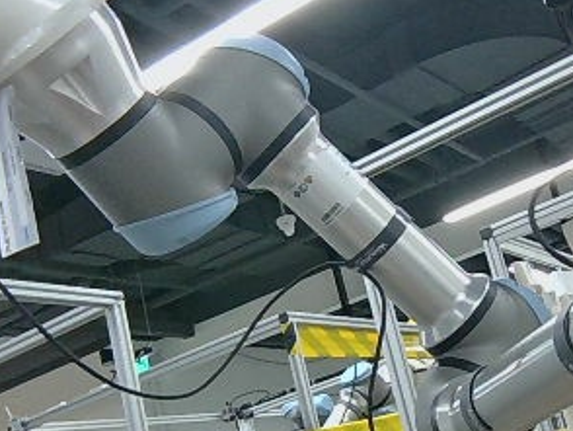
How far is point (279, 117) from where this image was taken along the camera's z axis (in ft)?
3.155

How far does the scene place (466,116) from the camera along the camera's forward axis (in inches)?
60.23

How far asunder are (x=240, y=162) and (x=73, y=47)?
20.1cm

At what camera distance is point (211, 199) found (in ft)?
3.024

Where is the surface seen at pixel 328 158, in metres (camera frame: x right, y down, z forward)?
(0.046, -0.061, 0.999)

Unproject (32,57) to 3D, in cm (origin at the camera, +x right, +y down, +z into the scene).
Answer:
(-21.2, -13.2, 82.1)

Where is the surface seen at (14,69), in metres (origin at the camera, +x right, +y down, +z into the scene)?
(-0.226, -0.121, 0.820)

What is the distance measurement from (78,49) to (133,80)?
0.065 m

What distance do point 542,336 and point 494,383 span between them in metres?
0.082

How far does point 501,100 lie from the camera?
58.79 inches

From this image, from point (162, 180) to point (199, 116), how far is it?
8.0 centimetres

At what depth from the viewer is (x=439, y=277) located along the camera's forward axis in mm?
1016

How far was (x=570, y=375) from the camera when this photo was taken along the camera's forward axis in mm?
746

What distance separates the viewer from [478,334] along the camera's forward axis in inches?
39.23

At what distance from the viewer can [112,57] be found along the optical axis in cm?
86.7

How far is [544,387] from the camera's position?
0.775 m

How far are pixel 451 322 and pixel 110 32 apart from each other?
46.5 cm
